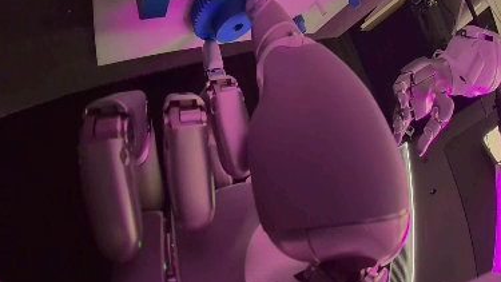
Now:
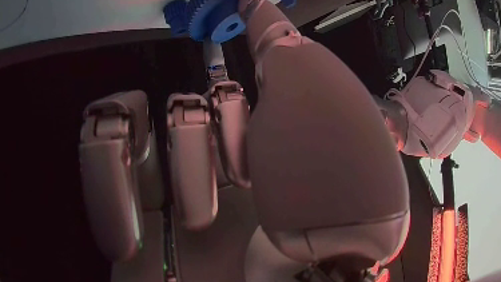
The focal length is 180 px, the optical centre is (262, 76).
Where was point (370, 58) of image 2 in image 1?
[420, 43]
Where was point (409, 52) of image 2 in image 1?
[454, 27]
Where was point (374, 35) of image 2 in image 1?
[420, 19]
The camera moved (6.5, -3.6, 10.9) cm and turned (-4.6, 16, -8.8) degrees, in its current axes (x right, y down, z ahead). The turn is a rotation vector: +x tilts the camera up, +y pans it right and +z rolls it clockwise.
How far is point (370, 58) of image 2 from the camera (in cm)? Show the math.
Match in image 1: (420, 43)
Lens distortion: too large to triangulate
Depth ≈ 222.4 cm
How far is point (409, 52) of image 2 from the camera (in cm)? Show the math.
Match in image 1: (454, 27)
Lens distortion: too large to triangulate
Depth ≈ 114.1 cm
